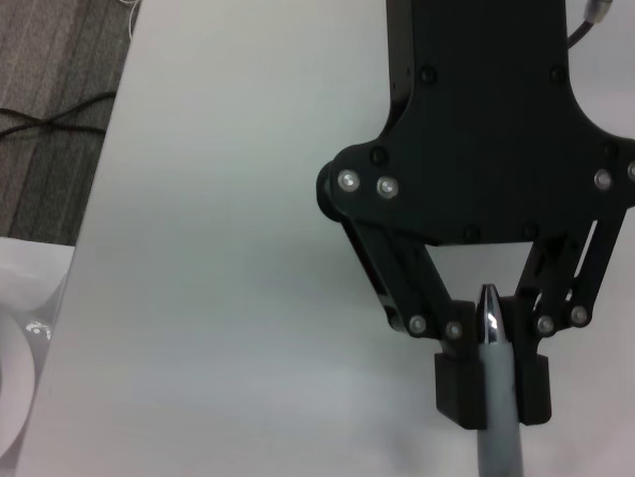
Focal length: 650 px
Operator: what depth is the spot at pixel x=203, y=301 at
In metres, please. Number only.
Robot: 0.261
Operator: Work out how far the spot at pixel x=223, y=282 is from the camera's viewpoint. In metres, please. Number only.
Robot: 0.264
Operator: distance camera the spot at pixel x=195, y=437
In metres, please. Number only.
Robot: 0.244
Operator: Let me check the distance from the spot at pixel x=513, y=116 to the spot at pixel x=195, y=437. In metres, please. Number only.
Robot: 0.163
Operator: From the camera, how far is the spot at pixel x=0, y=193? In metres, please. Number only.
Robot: 1.124
